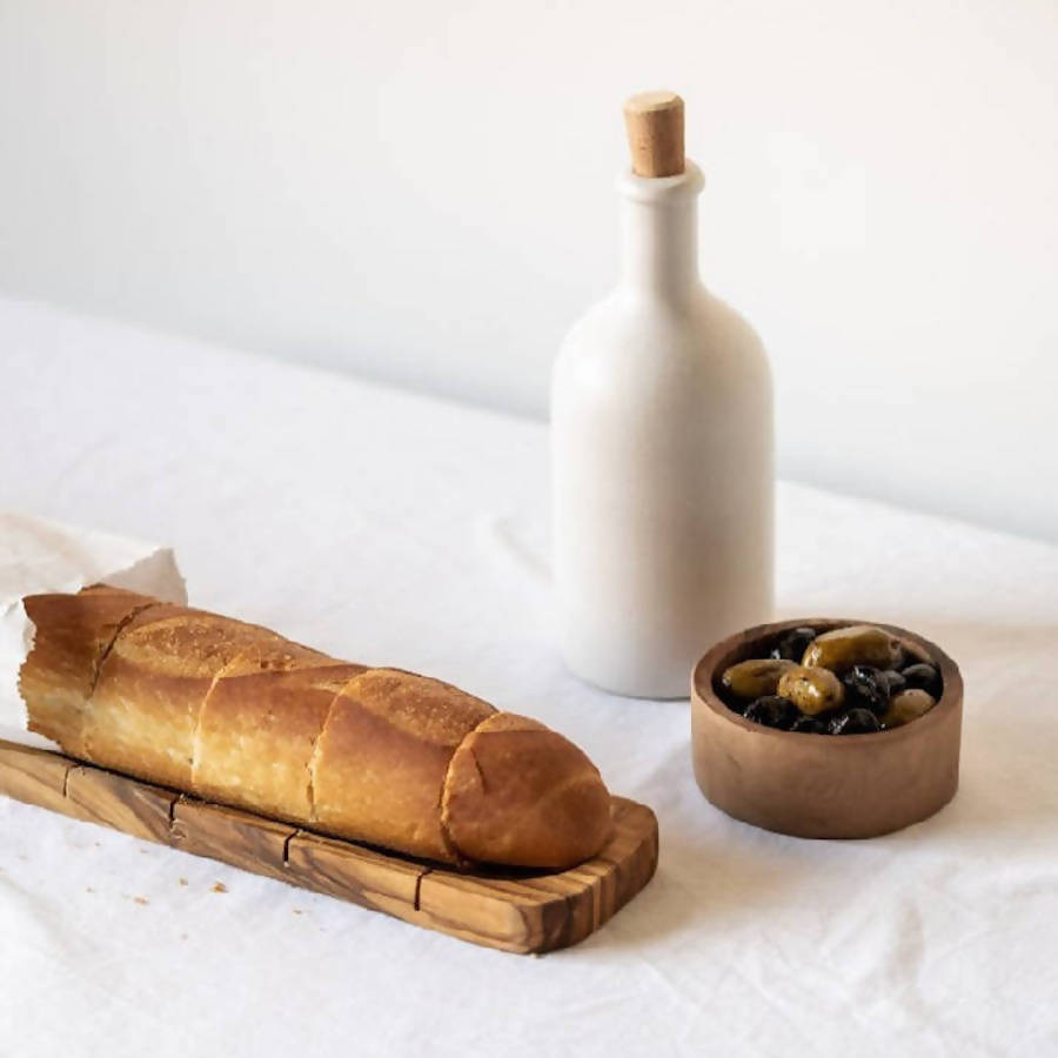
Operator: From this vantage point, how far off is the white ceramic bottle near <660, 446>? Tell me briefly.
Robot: The camera is separated from the white ceramic bottle near <660, 446> by 46.9 in.
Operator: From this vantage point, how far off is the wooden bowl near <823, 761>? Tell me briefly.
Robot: The camera is separated from the wooden bowl near <823, 761> by 43.3 in.
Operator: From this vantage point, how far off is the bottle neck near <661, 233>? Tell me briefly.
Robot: The camera is separated from the bottle neck near <661, 233> by 46.3 in.
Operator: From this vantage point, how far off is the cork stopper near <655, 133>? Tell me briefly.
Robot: The camera is separated from the cork stopper near <655, 133> by 45.6 in.
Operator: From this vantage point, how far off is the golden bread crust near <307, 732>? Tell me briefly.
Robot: The camera is separated from the golden bread crust near <307, 732> by 43.4 in.
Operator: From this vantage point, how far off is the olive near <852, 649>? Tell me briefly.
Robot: The camera is separated from the olive near <852, 649> by 44.5 in.
